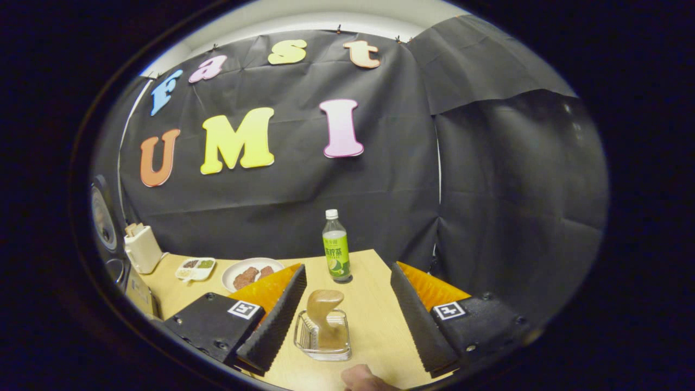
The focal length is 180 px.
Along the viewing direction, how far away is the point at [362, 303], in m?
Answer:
0.338 metres, roughly.
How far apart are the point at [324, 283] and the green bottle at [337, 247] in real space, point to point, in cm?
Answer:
roughly 12.8 centimetres
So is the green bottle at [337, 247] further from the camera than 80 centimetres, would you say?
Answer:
nope
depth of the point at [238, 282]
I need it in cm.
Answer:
It's 37.9 centimetres away.
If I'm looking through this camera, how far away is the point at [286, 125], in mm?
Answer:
About 644 millimetres.
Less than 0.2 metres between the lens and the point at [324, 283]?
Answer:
nope
